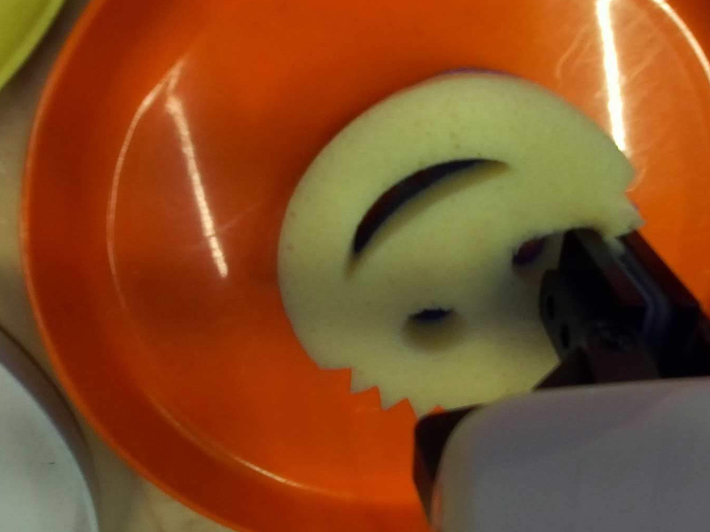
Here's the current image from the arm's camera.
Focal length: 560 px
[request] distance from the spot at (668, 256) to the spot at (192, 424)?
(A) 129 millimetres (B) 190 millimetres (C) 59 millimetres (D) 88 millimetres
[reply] B
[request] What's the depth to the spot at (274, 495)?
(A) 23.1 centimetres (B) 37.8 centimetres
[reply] A
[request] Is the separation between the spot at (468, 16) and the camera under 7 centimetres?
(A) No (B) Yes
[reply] A
